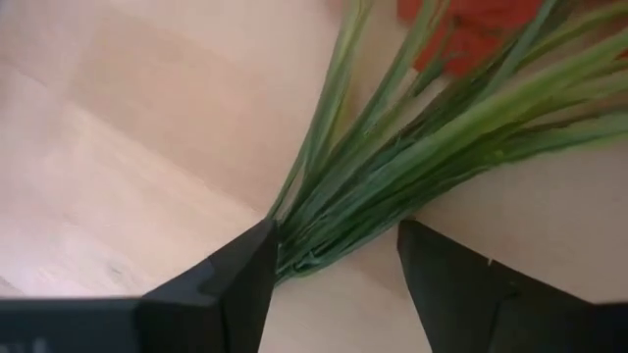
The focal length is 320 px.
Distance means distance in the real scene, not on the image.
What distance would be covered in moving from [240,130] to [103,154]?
0.07m

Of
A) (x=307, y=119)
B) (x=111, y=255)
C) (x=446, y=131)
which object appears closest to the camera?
(x=446, y=131)

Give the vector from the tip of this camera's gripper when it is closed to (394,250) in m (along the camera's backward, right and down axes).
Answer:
(-0.001, 0.017, 0.007)

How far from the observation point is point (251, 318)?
0.07 meters

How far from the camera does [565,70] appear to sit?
3.55 inches

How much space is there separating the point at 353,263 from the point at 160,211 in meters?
0.08

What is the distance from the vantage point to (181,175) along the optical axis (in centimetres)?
12.8

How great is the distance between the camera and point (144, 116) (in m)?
0.13

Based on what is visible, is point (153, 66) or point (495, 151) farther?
point (153, 66)

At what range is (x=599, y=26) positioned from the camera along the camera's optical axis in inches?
3.60

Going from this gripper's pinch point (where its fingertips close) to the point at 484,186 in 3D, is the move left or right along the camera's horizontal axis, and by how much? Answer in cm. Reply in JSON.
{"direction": "right", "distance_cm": 4.4}

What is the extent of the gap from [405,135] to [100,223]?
132mm

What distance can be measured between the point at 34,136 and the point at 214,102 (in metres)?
0.09

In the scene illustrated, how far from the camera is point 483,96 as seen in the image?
95 mm

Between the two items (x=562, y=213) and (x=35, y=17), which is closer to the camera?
(x=562, y=213)

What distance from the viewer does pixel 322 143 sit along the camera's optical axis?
11.2 cm

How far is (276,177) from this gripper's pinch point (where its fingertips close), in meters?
0.03

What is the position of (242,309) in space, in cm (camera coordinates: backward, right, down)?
(-6.1, -1.4, 2.6)

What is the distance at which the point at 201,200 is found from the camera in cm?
12.6

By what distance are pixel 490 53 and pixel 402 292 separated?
8.2 centimetres

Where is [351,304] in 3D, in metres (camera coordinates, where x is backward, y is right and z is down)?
(-0.114, 0.014, 0.046)

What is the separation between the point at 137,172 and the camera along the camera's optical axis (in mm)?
133

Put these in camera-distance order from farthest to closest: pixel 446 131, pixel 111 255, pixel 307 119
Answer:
pixel 111 255
pixel 307 119
pixel 446 131

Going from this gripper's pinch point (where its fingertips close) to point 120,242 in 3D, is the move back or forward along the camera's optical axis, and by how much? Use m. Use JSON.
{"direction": "forward", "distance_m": 0.027}

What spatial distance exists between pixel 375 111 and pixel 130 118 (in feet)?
0.33

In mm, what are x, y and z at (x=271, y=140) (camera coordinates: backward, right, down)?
(-119, -16, -13)

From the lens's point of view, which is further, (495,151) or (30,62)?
(30,62)
